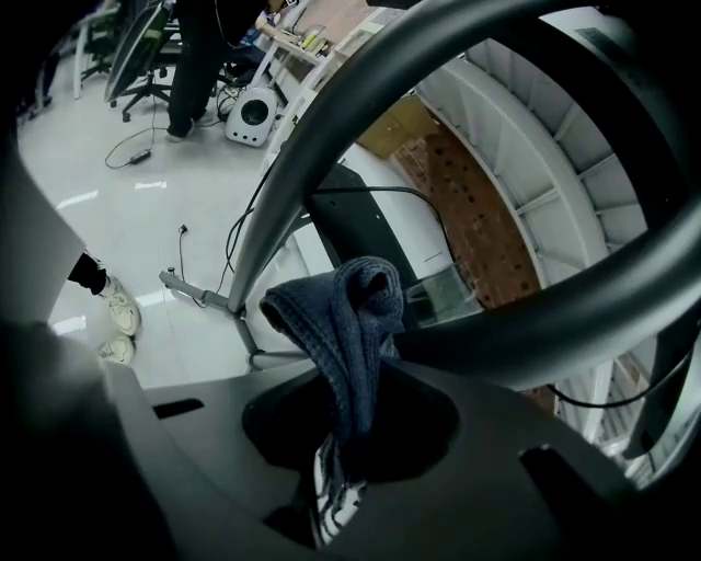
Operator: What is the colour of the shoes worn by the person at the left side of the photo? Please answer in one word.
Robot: White
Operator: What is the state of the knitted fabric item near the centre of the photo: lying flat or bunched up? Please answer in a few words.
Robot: Bunched up
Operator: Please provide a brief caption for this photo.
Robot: Wrist-camera view of fabric in an indoor workspace
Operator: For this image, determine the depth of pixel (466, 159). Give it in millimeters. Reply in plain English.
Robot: From the viewpoint of this photo, pixel (466, 159) is 730 mm away.
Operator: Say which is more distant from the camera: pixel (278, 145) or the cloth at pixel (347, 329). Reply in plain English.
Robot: In terms of distance to the camera, between pixel (278, 145) and the cloth at pixel (347, 329) the larger belongs to pixel (278, 145).
